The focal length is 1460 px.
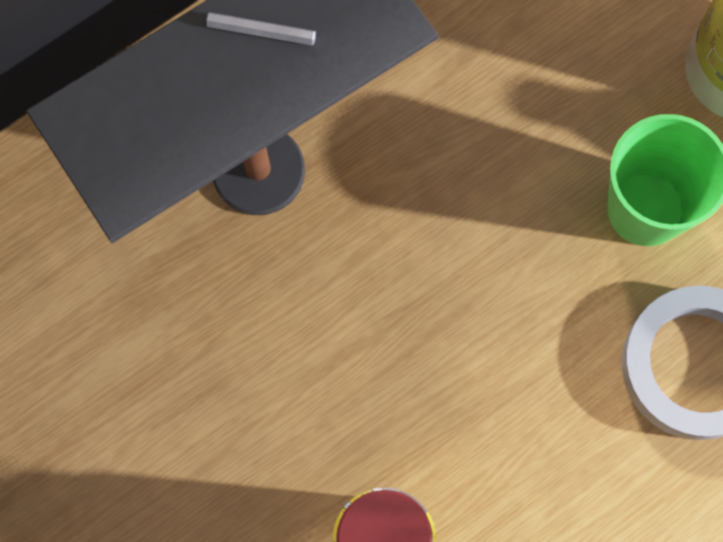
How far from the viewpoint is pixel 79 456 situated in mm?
1053

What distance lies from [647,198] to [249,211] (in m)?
0.30

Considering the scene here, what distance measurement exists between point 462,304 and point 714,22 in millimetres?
269

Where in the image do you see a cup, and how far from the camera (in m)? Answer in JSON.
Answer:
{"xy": [664, 179], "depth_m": 1.092}

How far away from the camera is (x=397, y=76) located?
3.672 feet

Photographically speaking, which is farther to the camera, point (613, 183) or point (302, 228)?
point (302, 228)

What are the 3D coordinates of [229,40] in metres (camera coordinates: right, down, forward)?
(-0.082, -0.143, 0.909)

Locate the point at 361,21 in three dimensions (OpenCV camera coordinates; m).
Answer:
(0.000, -0.155, 0.911)

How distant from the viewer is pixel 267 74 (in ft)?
2.96

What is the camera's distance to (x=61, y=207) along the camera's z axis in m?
1.10

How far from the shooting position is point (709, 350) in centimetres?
106.7

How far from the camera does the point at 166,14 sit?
1.25 m

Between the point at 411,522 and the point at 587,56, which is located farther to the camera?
the point at 587,56

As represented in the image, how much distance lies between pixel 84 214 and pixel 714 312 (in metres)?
0.47

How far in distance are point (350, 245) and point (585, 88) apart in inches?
8.53

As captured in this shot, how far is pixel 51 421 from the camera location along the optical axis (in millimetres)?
1059

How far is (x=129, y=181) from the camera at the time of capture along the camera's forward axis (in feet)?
2.91

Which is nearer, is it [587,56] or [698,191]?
[698,191]
